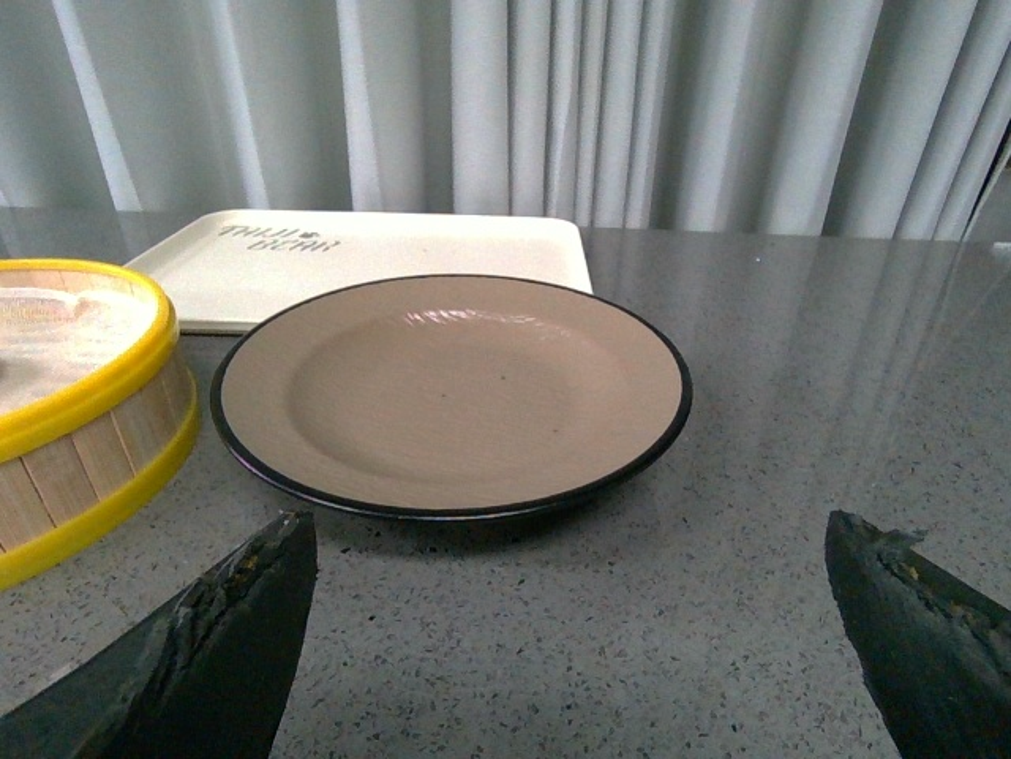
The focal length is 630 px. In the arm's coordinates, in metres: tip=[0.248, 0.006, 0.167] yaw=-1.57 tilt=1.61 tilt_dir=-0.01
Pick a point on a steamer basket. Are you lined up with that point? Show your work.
Steamer basket: pixel (100, 419)
Spot straight below the gripper: below the picture
Error right in the picture ≈ -0.173 m
Error up in the picture ≈ 0.139 m
Picture right, in the arm's axes = (cos(yaw), sin(yaw)) = (cos(-1.57), sin(-1.57)) = (0.001, -1.000)
Picture up, in the arm's axes = (-sin(yaw), cos(yaw)) = (1.000, 0.001)
Move = error right * picture right + error up * picture up = -0.173 * (0.001, -1.000) + 0.139 * (1.000, 0.001) = (0.139, 0.173) m
Goal = tip + move = (0.248, 0.006) + (0.139, 0.173) = (0.387, 0.179) m
Length of the move = sqrt(0.139^2 + 0.173^2) = 0.222 m
Lined up (within 0.02 m)? 0.222 >= 0.02, so no
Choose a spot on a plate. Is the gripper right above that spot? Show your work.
Plate: pixel (447, 396)
Spot straight below the gripper: below the picture
Error right in the picture ≈ -0.040 m
Error up in the picture ≈ 0.216 m
Picture right, in the arm's axes = (cos(yaw), sin(yaw)) = (cos(-1.57), sin(-1.57)) = (0.001, -1.000)
Picture up, in the arm's axes = (-sin(yaw), cos(yaw)) = (1.000, 0.001)
Move = error right * picture right + error up * picture up = -0.040 * (0.001, -1.000) + 0.216 * (1.000, 0.001) = (0.216, 0.040) m
Goal = tip + move = (0.248, 0.006) + (0.216, 0.040) = (0.464, 0.046) m
Length of the move = sqrt(0.216^2 + 0.040^2) = 0.220 m
Lined up (within 0.02 m)? 0.220 >= 0.02, so no
